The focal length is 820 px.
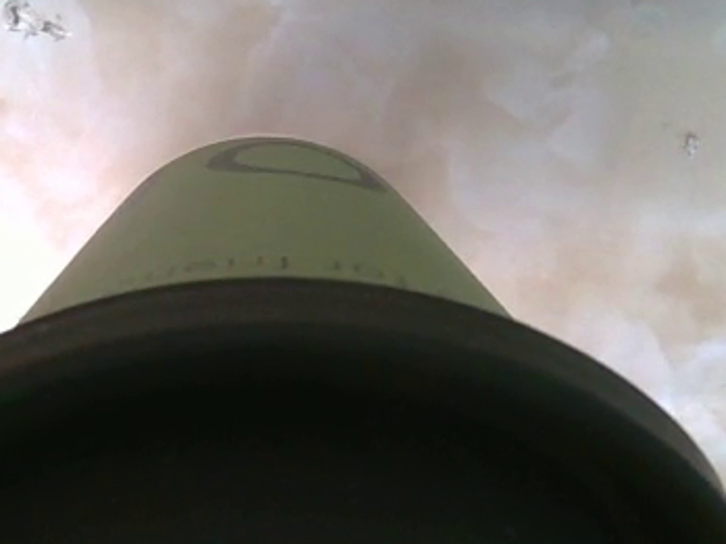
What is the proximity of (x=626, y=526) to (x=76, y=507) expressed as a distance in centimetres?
4.5

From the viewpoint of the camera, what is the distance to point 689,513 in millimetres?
66

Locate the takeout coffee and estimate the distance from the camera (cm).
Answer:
(263, 482), 5.7 cm

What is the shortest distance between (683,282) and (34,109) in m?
0.161

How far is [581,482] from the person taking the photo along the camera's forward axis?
0.068 meters

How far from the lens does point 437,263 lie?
0.325 feet

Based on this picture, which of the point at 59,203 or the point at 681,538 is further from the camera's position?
the point at 59,203

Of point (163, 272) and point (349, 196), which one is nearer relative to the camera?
point (163, 272)

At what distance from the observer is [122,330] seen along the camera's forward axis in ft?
0.193

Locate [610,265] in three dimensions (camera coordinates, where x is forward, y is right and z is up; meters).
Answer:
(0.209, 0.059, 0.001)

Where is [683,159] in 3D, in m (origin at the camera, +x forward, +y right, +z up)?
(0.202, 0.073, 0.025)

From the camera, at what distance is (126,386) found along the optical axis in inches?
2.32

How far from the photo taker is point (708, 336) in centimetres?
21.7

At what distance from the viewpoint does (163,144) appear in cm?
19.1

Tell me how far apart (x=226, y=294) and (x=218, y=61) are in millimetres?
135

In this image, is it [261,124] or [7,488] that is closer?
[7,488]

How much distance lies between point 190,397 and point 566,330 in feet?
0.544

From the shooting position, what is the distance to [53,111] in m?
0.187
